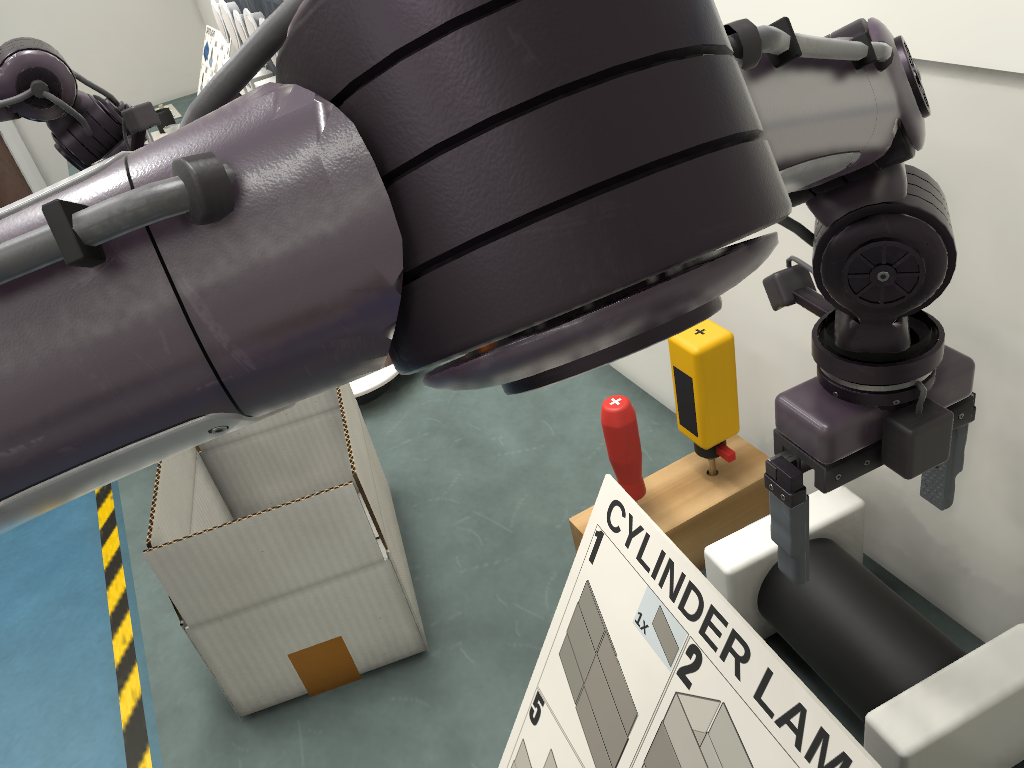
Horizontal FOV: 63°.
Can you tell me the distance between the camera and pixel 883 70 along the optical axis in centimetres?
35.7

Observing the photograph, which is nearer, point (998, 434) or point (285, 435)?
point (998, 434)

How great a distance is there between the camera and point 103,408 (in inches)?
6.46

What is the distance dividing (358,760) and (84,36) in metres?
3.065

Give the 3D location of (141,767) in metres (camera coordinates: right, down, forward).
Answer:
(-0.747, 0.773, 1.689)

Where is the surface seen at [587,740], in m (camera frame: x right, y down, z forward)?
(0.046, 0.217, 0.510)

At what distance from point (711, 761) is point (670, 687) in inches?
1.68

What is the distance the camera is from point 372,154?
15.4cm

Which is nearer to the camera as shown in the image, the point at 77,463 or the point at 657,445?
the point at 77,463

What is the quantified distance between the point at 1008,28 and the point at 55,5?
3247 millimetres

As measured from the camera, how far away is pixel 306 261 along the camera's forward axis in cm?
15.5

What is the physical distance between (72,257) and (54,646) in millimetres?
2238

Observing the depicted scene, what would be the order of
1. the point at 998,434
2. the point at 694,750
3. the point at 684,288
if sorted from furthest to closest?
the point at 998,434 > the point at 694,750 > the point at 684,288

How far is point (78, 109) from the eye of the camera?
33.76 inches

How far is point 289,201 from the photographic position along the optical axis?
0.503ft

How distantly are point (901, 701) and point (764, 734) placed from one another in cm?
19.4

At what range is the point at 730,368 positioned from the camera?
2.298 feet

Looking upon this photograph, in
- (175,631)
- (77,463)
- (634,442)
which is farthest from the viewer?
(175,631)

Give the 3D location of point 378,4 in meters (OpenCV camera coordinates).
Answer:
(-0.023, -0.066, 0.145)

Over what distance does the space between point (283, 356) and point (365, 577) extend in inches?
22.30

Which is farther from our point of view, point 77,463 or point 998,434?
point 998,434

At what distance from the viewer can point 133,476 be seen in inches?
43.45

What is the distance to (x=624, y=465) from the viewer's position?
0.709 m
